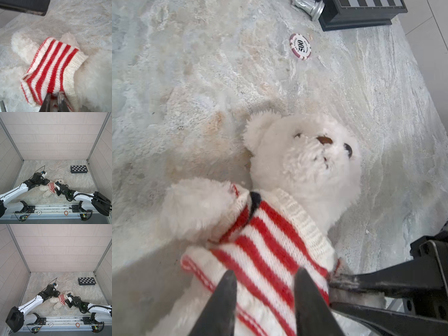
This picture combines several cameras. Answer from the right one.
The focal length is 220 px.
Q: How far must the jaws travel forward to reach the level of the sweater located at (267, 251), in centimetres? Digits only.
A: 4.9
